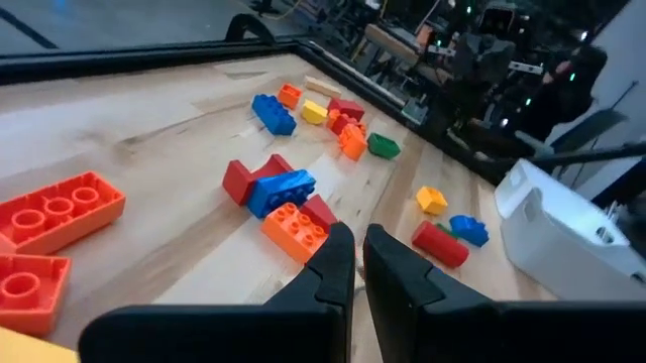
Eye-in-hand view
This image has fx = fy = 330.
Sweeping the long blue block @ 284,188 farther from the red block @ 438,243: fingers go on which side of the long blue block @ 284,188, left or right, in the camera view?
Right.

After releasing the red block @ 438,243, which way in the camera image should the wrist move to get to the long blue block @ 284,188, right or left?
Left.

